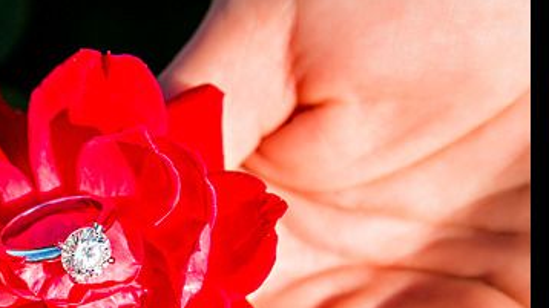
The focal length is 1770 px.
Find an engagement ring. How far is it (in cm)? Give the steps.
Pixel: (75, 253)
Opposite edges: (9, 255), (112, 252)
Apparent size = sqrt((112 - 9)^2 + (255 - 252)^2) = 103 px
Actual size ≈ 1.9 cm
Depth = focal length * actual size / apparent size = 1770 * 1.9 / 103 = 32.7 cm
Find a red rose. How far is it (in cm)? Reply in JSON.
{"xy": [109, 273], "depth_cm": 33.2}
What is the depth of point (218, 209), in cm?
33.4
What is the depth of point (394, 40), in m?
0.383
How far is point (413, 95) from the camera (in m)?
0.391
